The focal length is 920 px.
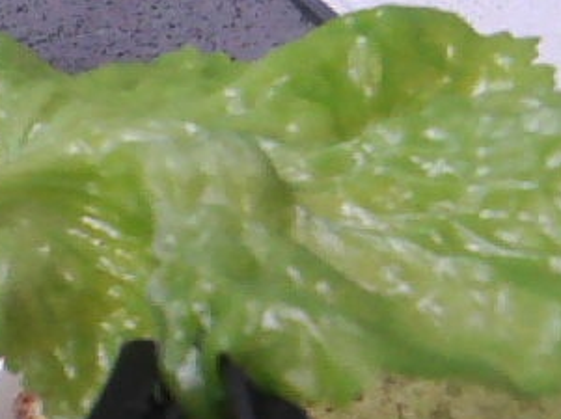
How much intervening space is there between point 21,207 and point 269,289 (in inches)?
1.89

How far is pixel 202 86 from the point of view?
141 millimetres

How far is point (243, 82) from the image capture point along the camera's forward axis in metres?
0.137

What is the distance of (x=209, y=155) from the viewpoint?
0.125 metres

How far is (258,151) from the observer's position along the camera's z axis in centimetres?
12.4

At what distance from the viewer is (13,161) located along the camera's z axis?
142 millimetres

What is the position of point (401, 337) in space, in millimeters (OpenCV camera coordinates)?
(14, 15, 108)

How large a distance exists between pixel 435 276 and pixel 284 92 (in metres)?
0.036

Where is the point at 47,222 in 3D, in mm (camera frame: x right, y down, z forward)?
(-35, 2, 135)

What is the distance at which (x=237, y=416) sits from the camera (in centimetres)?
9.7

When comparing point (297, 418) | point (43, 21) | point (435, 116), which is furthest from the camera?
point (43, 21)

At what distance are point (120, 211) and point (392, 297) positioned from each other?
0.136ft

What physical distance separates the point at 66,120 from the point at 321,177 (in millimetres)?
47

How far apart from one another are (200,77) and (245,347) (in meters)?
0.053

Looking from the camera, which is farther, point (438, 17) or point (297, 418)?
point (438, 17)

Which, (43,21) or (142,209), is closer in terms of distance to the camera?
(142,209)

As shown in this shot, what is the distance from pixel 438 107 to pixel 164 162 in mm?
38

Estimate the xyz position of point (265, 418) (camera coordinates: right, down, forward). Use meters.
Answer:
(-0.002, 0.020, 0.092)

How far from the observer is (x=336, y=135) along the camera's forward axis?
0.127 metres

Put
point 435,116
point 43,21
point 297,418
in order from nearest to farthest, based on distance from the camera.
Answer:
1. point 297,418
2. point 435,116
3. point 43,21

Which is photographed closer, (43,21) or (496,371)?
(496,371)

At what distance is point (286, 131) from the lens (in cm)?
12.7

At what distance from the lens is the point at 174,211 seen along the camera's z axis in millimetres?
123
